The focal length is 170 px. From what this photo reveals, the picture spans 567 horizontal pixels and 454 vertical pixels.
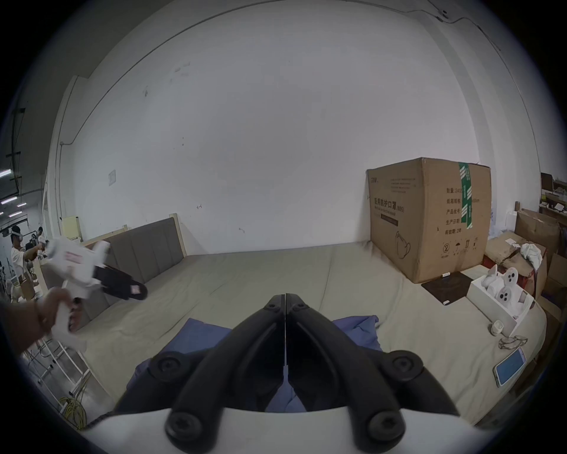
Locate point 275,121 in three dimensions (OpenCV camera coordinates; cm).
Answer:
(-5.8, -74.1, 102.0)

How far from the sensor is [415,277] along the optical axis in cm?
53.5

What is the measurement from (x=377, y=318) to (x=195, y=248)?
1.387 meters

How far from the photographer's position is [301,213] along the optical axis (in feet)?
3.772

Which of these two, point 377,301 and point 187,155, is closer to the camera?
point 377,301

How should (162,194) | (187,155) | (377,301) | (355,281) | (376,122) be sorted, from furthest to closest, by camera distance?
(162,194) > (187,155) > (376,122) > (355,281) > (377,301)

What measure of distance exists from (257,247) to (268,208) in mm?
302

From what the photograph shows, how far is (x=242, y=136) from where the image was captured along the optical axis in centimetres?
106.9

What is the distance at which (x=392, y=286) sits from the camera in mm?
556

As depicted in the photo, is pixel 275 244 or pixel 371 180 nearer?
pixel 371 180

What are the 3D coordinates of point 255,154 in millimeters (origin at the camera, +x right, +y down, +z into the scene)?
(-196, -506, 1092)

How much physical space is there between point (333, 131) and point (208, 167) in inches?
37.17

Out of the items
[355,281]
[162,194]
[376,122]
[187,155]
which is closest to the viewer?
[355,281]

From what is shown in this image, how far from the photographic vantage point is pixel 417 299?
439mm

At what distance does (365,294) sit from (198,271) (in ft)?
3.095

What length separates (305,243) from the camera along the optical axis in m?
1.192

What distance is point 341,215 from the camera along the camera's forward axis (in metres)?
1.119

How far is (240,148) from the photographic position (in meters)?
1.091

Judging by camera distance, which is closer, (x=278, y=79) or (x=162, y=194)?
(x=278, y=79)

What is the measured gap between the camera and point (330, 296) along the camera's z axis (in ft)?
1.923

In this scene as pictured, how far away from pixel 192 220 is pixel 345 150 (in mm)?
1284

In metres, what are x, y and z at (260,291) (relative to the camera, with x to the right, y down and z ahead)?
(-0.099, 0.279, 0.685)

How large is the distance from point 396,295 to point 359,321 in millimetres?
204
